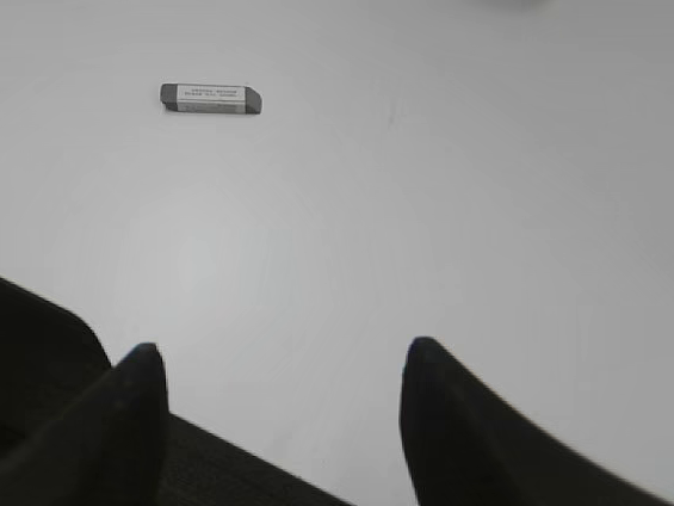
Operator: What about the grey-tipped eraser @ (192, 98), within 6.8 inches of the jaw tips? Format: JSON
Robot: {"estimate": false}
